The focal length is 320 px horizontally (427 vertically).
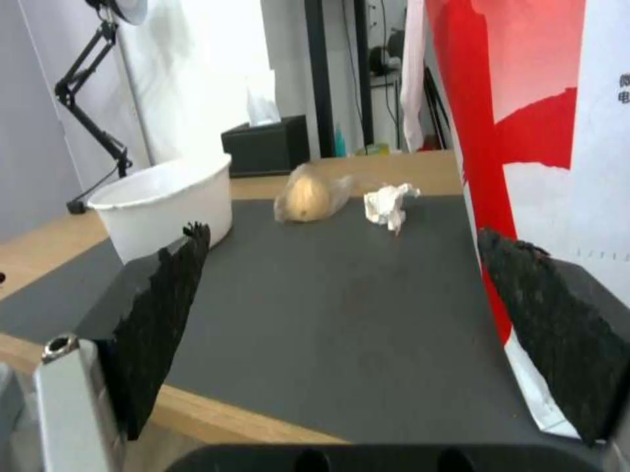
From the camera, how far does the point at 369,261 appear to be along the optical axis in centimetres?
41.7

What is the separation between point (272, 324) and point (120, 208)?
0.264 m

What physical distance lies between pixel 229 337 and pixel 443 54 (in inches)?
11.36

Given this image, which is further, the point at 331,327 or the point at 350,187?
the point at 350,187

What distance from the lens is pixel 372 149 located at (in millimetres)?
1146

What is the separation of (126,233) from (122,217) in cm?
2.2

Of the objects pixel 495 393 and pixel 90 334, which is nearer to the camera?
pixel 90 334

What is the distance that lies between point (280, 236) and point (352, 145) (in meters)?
0.953

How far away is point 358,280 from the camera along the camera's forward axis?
1.276ft

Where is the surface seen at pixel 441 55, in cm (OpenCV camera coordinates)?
(10.3, -11.2, 26.0)

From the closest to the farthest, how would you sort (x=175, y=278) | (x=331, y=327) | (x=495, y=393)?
(x=175, y=278) < (x=495, y=393) < (x=331, y=327)

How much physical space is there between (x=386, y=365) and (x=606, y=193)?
180 millimetres

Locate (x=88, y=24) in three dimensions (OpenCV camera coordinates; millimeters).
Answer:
(-763, -536, 1062)

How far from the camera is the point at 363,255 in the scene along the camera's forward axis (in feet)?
1.416

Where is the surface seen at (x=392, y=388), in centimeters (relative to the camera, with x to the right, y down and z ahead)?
(6.3, 9.4, 26.4)

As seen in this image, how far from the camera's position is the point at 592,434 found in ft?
0.246

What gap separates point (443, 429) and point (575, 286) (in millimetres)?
177

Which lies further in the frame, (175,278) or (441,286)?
(441,286)

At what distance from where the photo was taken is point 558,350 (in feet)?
0.275

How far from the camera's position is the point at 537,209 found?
0.622ft

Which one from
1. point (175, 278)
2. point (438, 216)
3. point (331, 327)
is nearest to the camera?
point (175, 278)

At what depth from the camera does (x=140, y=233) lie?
46.2 centimetres

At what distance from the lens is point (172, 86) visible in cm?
104.9
